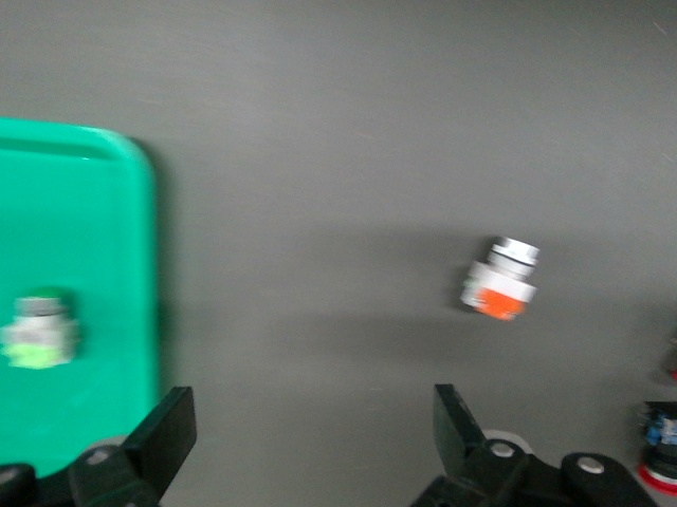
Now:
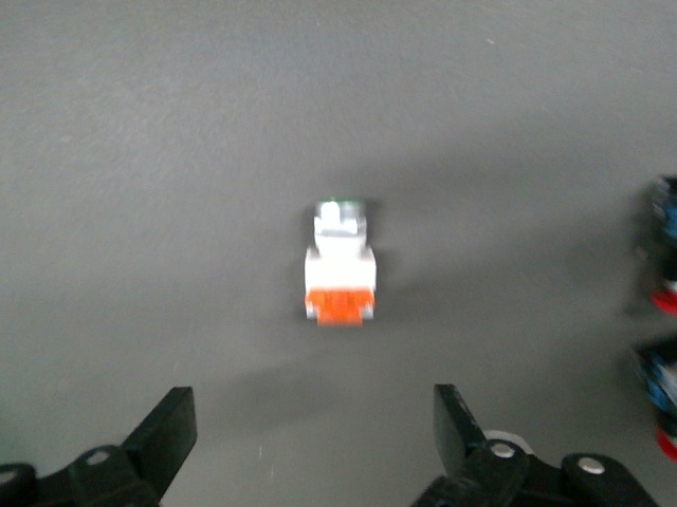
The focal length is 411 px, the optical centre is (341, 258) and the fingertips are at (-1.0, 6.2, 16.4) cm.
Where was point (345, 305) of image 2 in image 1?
[500, 306]
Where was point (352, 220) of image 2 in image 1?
[527, 255]
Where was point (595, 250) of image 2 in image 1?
[646, 328]
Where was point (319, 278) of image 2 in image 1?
[491, 283]
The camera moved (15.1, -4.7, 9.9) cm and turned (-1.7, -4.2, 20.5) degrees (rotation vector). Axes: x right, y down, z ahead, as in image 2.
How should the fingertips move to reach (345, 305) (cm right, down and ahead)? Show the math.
Match in image 1: (500, 306)
Lens distortion: small
Corrected for the turn = (500, 306) rotated by (1.7, 4.2, -20.5) degrees = (540, 229)
Shift in x = 540 - 345 = 195 px
Pixels from centre = 540 - 341 = 199 px
Depth = (focal length * move right - pixels from centre * move ahead) / shift = (411 * 15.1 - 199 * 9.9) / 195 = (6206.1 - 1970.1) / 195 = 4236 / 195 = 21.7 cm
Right of the camera = (x - centre x) * depth / focal length = (345 - 341) * 21.7 / 411 = 0.2 cm
Down from the camera = (y - centre y) * depth / focal length = (305 - 258) * 21.7 / 411 = 2.5 cm
Offset = (right, down, depth) - fingertips = (0.2, 2.5, 21.7) - (-1.0, 6.2, 16.4) = (1.2, -3.7, 5.3) cm
Between the fingers? no
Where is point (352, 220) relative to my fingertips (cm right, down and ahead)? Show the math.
Match in image 1: (527, 255)
Lens distortion: small
Corrected for the turn = (527, 255) rotated by (1.7, 4.2, -20.5) degrees = (549, 170)
Shift in x = 549 - 352 = 197 px
Pixels from centre = 549 - 341 = 208 px
Depth = (focal length * move right - pixels from centre * move ahead) / shift = (411 * 15.1 - 208 * 9.9) / 197 = (6206.1 - 2059.2) / 197 = 4146.9 / 197 = 21.1 cm
Right of the camera = (x - centre x) * depth / focal length = (352 - 341) * 21.1 / 411 = 0.6 cm
Down from the camera = (y - centre y) * depth / focal length = (220 - 258) * 21.1 / 411 = -2.0 cm
Offset = (right, down, depth) - fingertips = (0.6, -2.0, 21.1) - (-1.0, 6.2, 16.4) = (1.6, -8.2, 4.7) cm
Between the fingers? no
